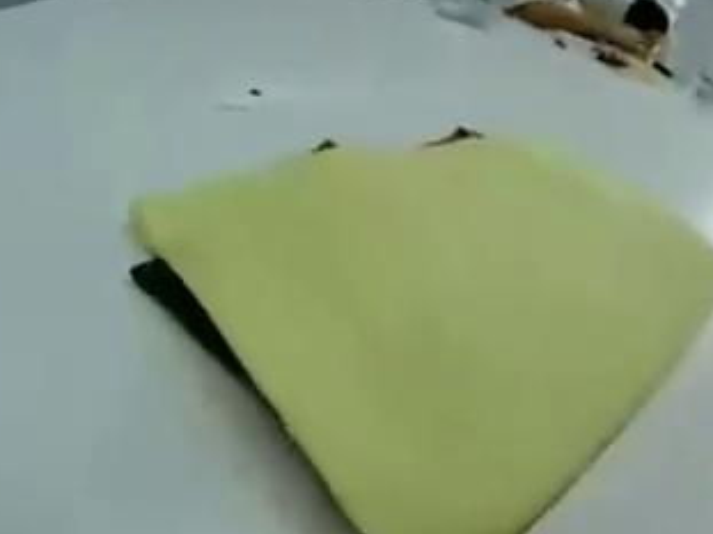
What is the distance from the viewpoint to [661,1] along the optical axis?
3.214m

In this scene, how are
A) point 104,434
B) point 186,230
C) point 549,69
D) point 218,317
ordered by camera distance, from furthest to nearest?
point 549,69 → point 186,230 → point 218,317 → point 104,434

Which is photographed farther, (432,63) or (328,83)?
(432,63)

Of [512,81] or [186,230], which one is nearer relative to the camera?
[186,230]

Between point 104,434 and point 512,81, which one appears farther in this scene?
point 512,81

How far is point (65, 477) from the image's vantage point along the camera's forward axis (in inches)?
4.82

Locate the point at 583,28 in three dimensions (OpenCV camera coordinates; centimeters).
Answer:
(65.4, -78.2, 127.8)

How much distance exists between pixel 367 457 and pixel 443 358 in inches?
2.18

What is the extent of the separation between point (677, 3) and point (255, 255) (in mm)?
5017

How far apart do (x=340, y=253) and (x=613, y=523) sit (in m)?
0.160

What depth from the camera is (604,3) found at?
5.967ft

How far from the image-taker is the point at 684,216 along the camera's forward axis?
39.1 centimetres

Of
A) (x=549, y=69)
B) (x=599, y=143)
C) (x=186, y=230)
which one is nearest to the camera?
(x=186, y=230)

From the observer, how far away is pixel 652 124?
0.673 meters

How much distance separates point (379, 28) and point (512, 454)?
0.615 m

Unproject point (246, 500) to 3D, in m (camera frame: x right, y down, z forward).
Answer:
(-0.035, 0.067, 0.131)

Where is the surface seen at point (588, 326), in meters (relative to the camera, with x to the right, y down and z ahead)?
(0.114, 0.027, 0.220)

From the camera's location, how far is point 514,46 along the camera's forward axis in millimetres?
797

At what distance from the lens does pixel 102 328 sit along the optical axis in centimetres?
16.8

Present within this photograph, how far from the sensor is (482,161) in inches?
12.80

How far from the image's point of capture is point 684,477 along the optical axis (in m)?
0.162

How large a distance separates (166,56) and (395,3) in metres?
0.596

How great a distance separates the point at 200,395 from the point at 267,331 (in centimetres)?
3.4
